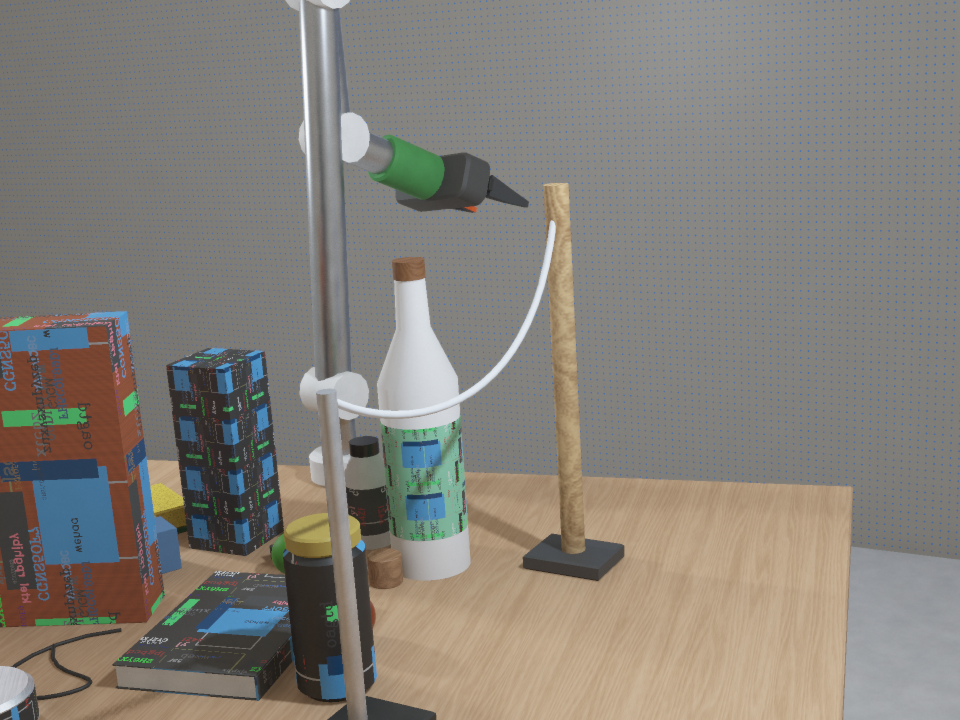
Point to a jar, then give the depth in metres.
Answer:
(321, 607), 0.998 metres

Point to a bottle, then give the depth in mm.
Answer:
(423, 440), 1203 mm

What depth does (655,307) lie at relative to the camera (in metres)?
3.502

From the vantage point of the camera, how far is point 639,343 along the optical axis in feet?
11.645

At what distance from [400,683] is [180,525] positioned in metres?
0.439

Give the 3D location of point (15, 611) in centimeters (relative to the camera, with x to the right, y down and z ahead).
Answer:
(-42.3, 22.9, 119.1)

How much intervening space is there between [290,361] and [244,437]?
9.271 ft

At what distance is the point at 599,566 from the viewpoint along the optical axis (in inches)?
47.64

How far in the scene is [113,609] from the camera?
1.184 meters

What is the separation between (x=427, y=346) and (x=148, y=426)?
3.443m

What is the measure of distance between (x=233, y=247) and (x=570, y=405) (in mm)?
3047

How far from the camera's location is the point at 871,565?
3.298m

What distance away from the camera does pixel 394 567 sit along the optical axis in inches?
48.11

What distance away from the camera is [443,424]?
1.207 m

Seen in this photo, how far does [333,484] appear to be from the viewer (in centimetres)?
89.3

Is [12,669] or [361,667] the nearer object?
[361,667]

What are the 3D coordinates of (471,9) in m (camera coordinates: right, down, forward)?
(-0.023, -0.945, 3.527)

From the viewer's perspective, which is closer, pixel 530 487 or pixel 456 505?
pixel 456 505

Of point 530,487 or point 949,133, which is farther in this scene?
point 949,133
